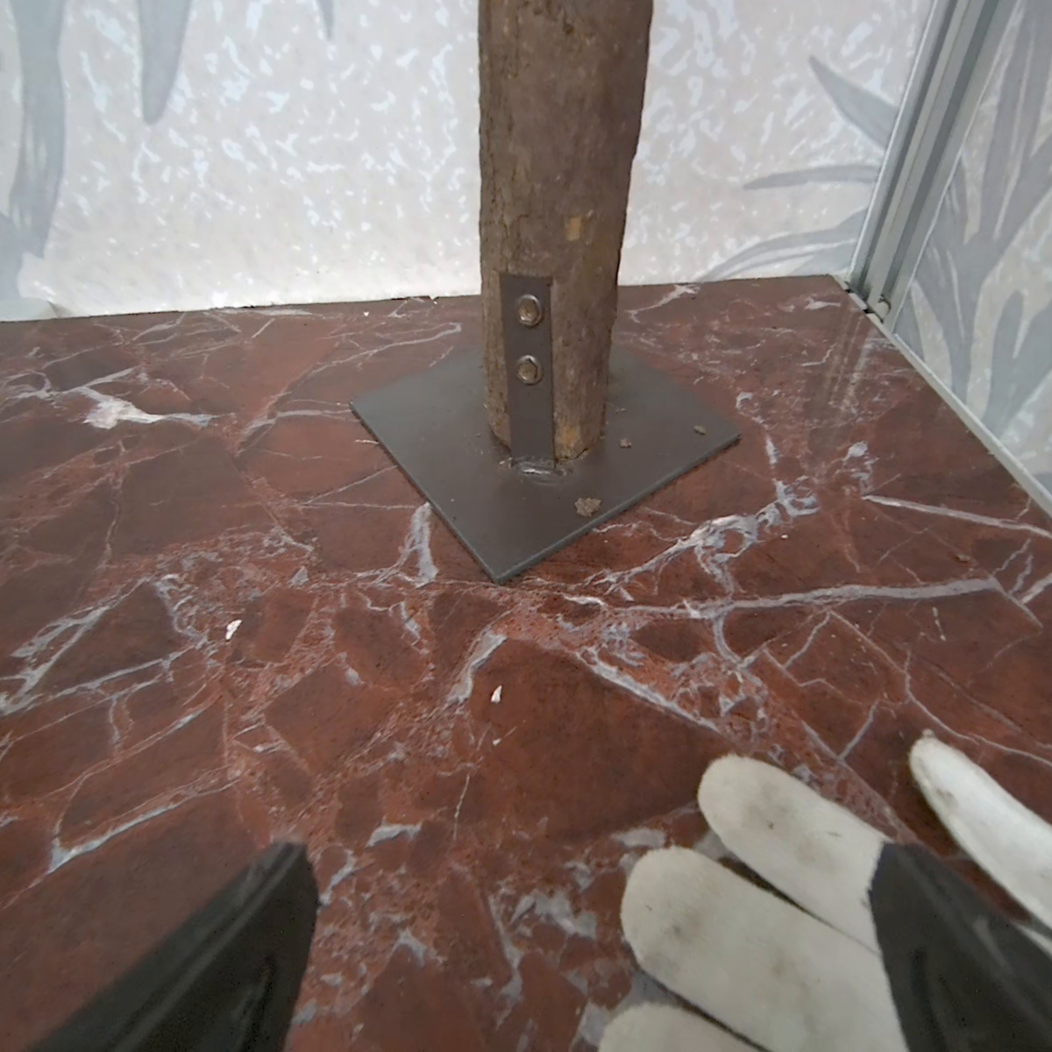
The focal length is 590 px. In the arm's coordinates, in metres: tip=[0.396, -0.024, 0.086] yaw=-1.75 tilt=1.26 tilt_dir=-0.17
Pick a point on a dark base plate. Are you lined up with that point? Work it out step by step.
Dark base plate: pixel (508, 509)
Where the gripper would land if lowered straight down: (591, 984)
Gap right in the image ≈ -0.039 m
Gap up in the image ≈ 0.157 m
Image right, in the arm's axes = (cos(yaw), sin(yaw)) = (cos(-1.75), sin(-1.75)) = (-0.178, -0.984)
Image up, in the arm's axes = (-sin(yaw), cos(yaw)) = (0.984, -0.178)
Move = gap right · image right + gap up · image up = -0.039 · (-0.178, -0.984) + 0.157 · (0.984, -0.178) = (0.161, 0.010) m
New position = tip + move = (0.396, -0.024) + (0.161, 0.010) = (0.557, -0.014) m
Distance to move = √(0.161² + 0.010²) = 0.161 m
Lined up (within 0.02 m)? 0.161 ≥ 0.02, so no
